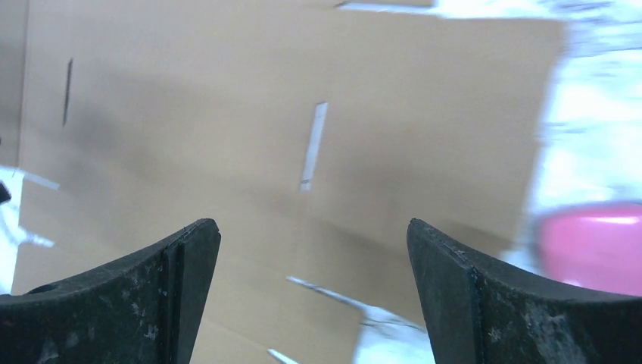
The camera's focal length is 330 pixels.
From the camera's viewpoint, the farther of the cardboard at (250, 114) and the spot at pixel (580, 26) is the cardboard at (250, 114).
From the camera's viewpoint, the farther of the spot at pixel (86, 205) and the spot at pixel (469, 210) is the spot at pixel (86, 205).
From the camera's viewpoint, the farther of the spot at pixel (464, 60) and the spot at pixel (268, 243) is the spot at pixel (268, 243).
